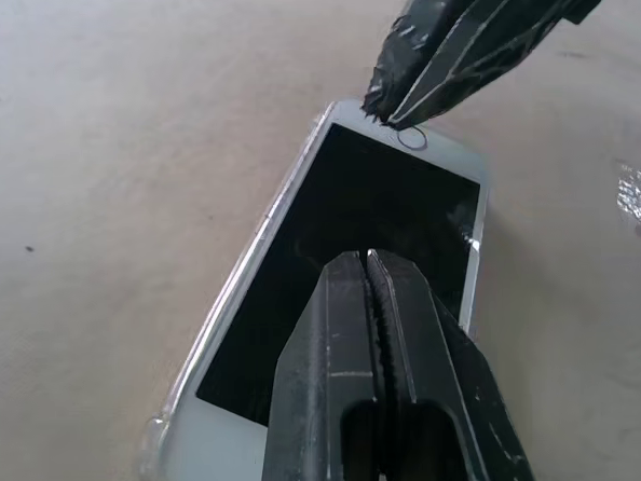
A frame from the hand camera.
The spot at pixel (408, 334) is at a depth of 6 centimetres.
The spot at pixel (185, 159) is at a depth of 13 centimetres.
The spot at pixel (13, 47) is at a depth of 14 centimetres.
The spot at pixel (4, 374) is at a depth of 8 centimetres.
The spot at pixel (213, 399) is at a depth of 9 centimetres.
